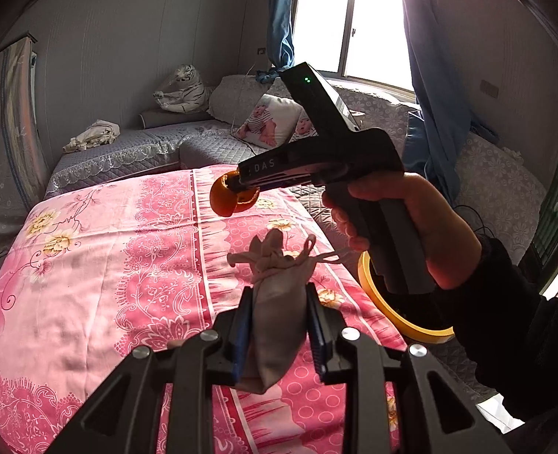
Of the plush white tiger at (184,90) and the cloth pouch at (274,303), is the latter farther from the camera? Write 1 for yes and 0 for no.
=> 0
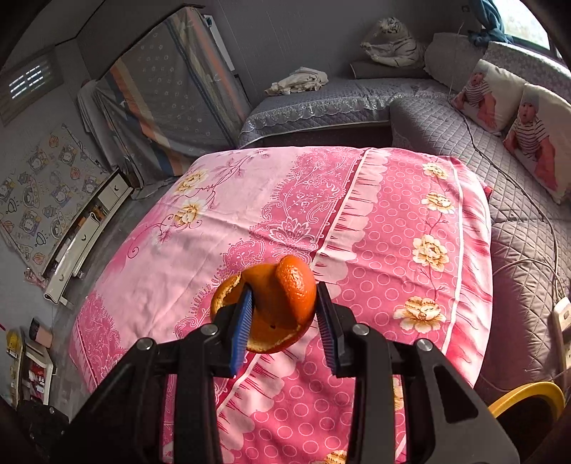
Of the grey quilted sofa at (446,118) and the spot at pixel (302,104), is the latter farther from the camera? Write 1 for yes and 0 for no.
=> 1
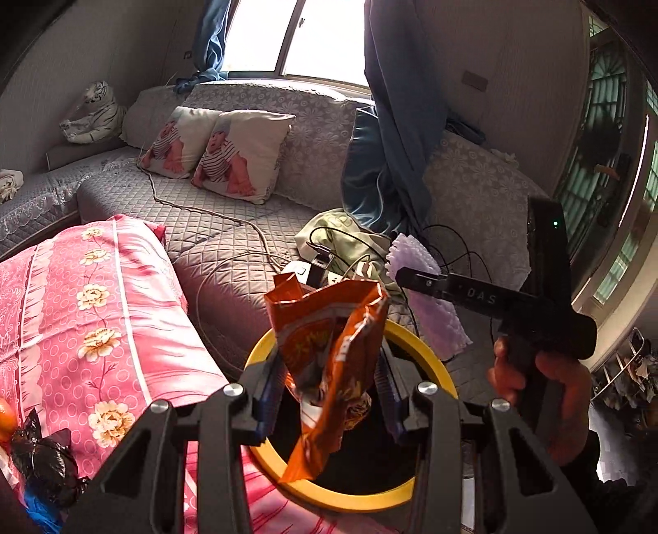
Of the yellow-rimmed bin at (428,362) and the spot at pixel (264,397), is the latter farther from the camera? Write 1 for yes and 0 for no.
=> 0
